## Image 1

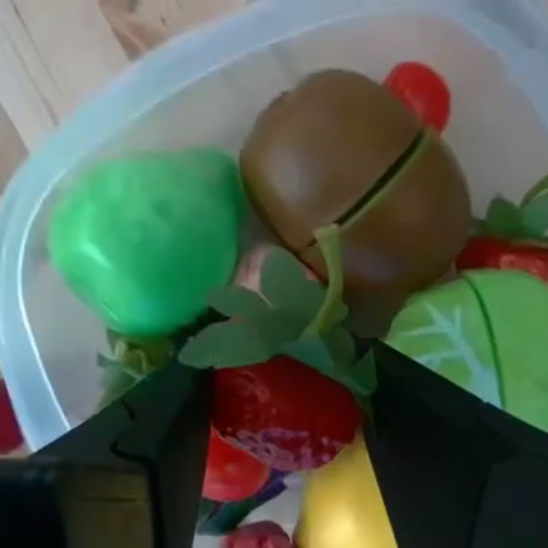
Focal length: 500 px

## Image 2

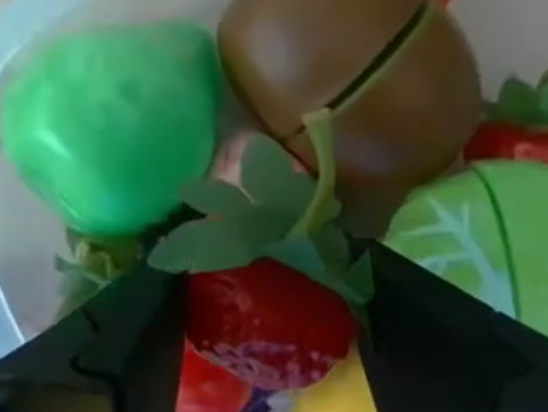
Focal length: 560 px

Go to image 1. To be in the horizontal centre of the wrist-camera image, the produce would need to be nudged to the right.
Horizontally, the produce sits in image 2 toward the left.
